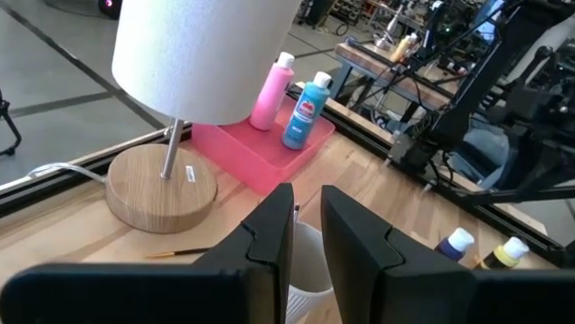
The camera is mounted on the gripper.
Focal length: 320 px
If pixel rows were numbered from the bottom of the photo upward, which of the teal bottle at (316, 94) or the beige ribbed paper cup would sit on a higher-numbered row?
The teal bottle.

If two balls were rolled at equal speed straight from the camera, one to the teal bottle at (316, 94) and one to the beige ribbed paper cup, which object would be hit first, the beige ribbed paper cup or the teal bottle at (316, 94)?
The beige ribbed paper cup.

